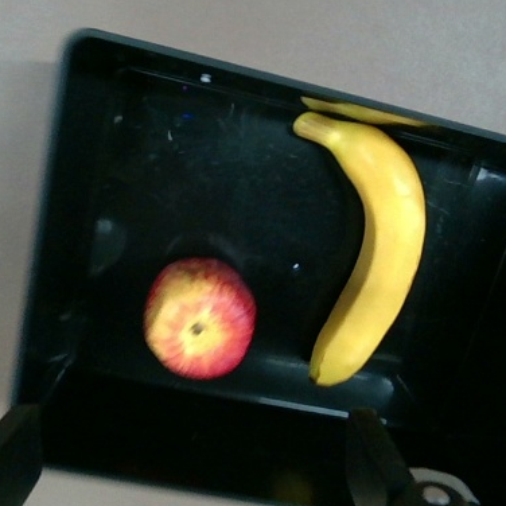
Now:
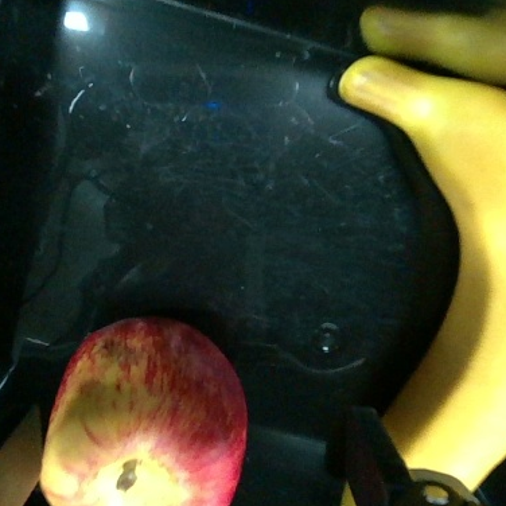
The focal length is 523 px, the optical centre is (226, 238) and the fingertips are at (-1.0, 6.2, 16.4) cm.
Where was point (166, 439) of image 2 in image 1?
[217, 306]
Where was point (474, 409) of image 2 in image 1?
[374, 294]
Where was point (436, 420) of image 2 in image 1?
[355, 304]
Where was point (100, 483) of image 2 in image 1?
[184, 332]
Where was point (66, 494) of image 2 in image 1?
[167, 338]
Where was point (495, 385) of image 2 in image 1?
[384, 279]
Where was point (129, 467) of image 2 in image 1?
[199, 323]
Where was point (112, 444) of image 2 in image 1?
[190, 310]
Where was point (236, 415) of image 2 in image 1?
[249, 298]
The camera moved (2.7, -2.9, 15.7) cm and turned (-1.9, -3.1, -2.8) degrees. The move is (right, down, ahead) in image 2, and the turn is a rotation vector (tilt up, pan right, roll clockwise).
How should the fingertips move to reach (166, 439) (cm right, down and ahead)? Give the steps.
Same point in image 1: (217, 306)
Lens distortion: small
With the camera's turn undone = (217, 306) rotated by (1.9, 3.1, 2.8) degrees = (242, 289)
Parallax in y = 289 - 439 = -150 px
Pixels from centre = 289 - 238 = 51 px
Depth = (focal length * move down - pixels from centre * move ahead) / parallax = (523 * (-2.9) - 51 * 15.7) / (-150) = (-1516.7 - 800.7) / (-150) = -2317.4 / (-150) = 15.4 cm
Right of the camera = (x - centre x) * depth / focal length = (166 - 226) * 15.4 / 523 = -1.8 cm
Down from the camera = (y - centre y) * depth / focal length = (439 - 238) * 15.4 / 523 = 5.9 cm
From the fingertips = (right, down, depth) - fingertips = (-1.8, 5.9, 15.4) - (-1.0, 6.2, 16.4) = (-0.8, -0.3, -1.0) cm
Between the fingers? yes
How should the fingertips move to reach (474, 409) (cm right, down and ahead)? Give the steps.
Same point in image 1: (374, 294)
Lens distortion: small
With the camera's turn undone = (374, 294) rotated by (1.9, 3.1, 2.8) degrees = (402, 285)
Parallax in y = 285 - 409 = -124 px
Pixels from centre = 285 - 238 = 47 px
Depth = (focal length * move down - pixels from centre * move ahead) / parallax = (523 * (-2.9) - 47 * 15.7) / (-124) = (-1516.7 - 737.9) / (-124) = -2254.6 / (-124) = 18.2 cm
Right of the camera = (x - centre x) * depth / focal length = (474 - 226) * 18.2 / 523 = 8.6 cm
Down from the camera = (y - centre y) * depth / focal length = (409 - 238) * 18.2 / 523 = 6.0 cm
From the fingertips = (right, down, depth) - fingertips = (8.6, 6.0, 18.2) - (-1.0, 6.2, 16.4) = (9.6, -0.2, 1.8) cm
Between the fingers? no
